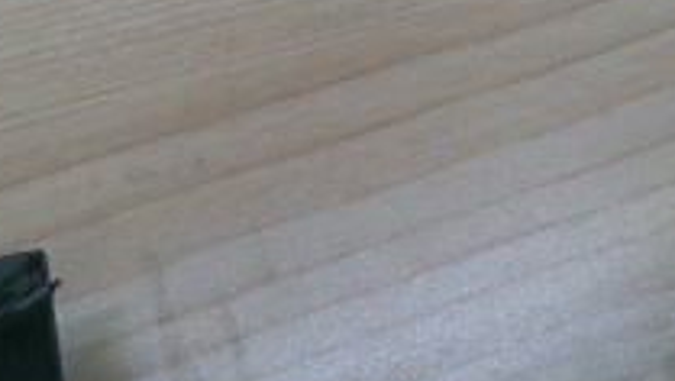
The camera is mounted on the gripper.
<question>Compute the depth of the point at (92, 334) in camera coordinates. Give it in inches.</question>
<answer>4.0 inches</answer>
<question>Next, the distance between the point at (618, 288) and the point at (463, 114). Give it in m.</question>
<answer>0.038 metres</answer>
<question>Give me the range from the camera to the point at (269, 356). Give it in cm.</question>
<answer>9.9 centimetres</answer>
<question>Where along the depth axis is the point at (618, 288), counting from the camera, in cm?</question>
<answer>10.5 centimetres</answer>
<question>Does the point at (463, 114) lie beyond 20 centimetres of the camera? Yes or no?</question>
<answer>no</answer>
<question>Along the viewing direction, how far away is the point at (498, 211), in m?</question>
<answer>0.111 metres</answer>
